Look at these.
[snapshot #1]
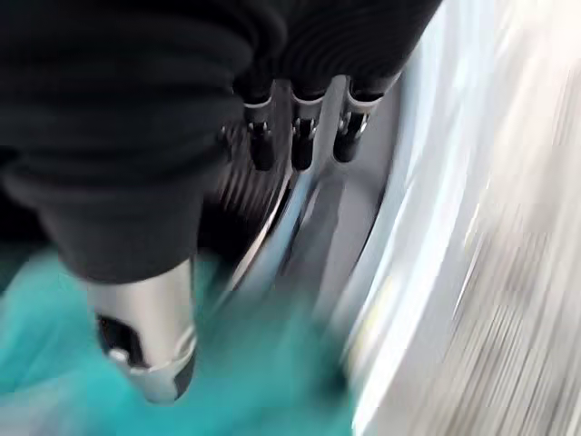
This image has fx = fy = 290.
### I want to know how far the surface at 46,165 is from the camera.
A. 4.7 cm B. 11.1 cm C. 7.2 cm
A

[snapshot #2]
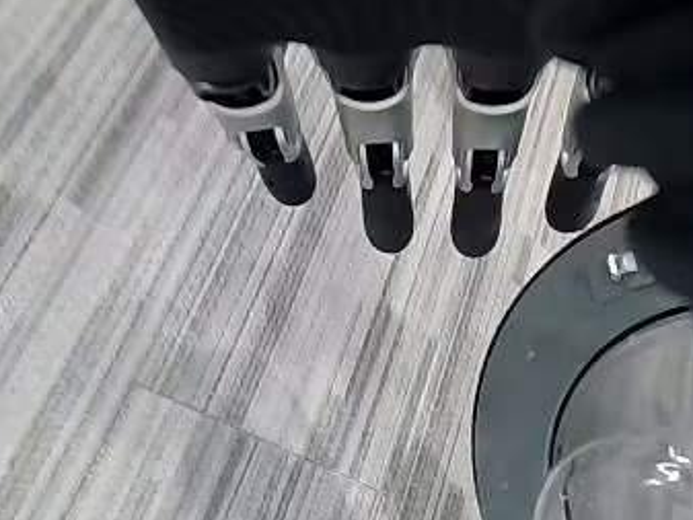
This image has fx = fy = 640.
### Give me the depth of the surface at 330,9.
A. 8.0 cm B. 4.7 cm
A

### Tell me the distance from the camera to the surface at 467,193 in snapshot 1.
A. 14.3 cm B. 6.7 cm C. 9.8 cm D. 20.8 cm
A

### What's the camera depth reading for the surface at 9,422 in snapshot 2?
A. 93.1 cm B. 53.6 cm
B

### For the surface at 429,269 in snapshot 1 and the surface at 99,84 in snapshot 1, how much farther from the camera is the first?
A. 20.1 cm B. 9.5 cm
B

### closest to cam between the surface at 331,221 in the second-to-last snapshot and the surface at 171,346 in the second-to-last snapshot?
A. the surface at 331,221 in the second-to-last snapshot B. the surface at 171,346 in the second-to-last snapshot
B

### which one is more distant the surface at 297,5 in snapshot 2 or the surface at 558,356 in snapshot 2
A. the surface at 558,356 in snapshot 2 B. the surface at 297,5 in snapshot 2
A

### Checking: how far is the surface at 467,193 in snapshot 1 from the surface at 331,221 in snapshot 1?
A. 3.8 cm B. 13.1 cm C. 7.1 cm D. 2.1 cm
C

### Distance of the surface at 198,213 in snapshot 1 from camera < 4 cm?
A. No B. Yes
A

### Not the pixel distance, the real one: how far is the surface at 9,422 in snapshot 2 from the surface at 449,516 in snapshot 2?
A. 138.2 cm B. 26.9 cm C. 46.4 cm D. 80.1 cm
C

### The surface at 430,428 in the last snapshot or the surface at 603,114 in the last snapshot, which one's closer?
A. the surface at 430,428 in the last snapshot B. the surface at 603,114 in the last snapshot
B

